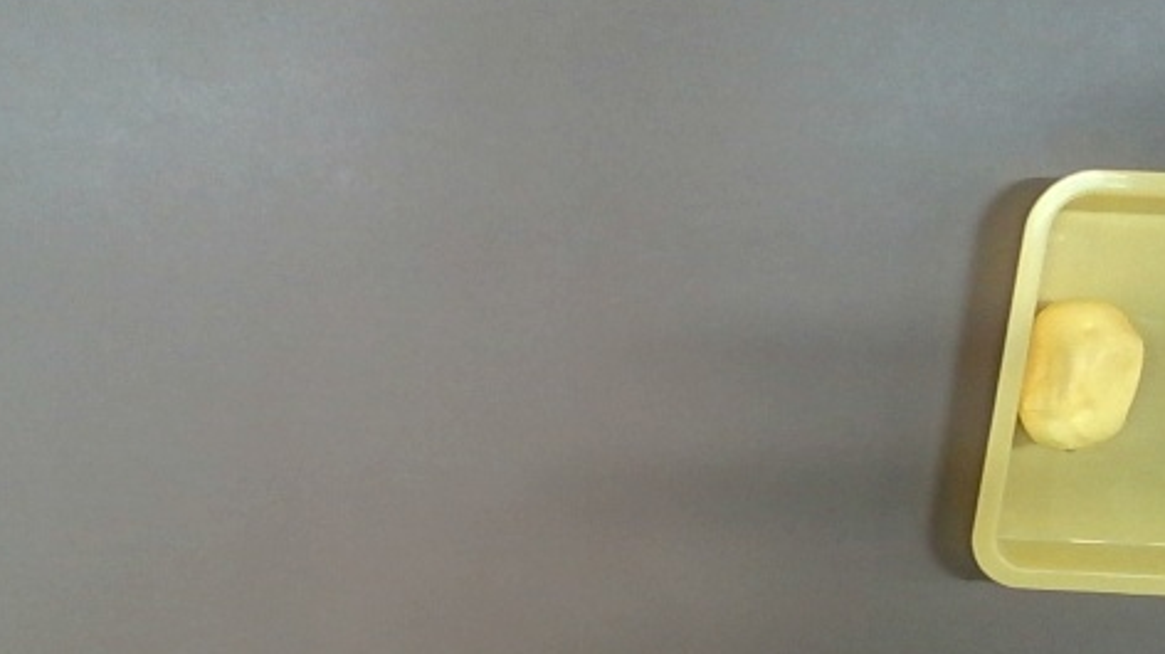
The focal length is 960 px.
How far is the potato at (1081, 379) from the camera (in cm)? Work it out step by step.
Physical size ≈ 8.7 cm
Edge pixels: (1070, 448), (1095, 302)
Apparent size = √((1095 - 1070)² + (448 - 302)²) = 148 px
Depth = focal length · physical size / apparent size = 960 · 8.7 / 148 = 56.4 cm
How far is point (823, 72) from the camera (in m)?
0.565
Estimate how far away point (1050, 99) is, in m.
0.563
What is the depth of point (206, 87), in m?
0.582
